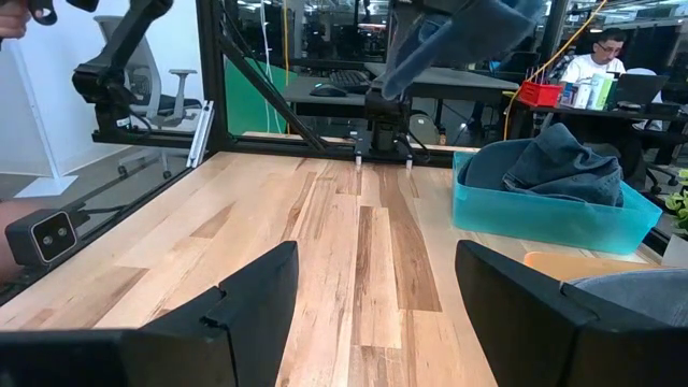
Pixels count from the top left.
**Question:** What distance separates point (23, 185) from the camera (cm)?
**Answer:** about 244.9 cm

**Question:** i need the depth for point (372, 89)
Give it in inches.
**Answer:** about 28.0 in

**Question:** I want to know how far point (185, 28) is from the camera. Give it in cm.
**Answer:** about 295.8 cm

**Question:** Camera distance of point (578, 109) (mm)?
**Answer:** about 2283 mm

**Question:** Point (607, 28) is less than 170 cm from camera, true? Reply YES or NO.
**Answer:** NO

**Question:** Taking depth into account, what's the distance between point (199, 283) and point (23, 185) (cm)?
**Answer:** about 300.6 cm

